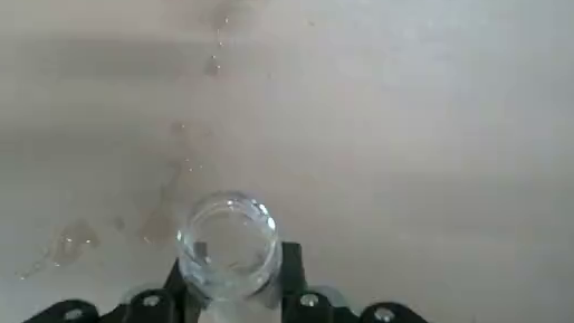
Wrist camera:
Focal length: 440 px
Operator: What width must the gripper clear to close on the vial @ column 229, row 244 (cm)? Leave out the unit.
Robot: 3.1
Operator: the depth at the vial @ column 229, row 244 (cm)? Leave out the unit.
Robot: 12.8
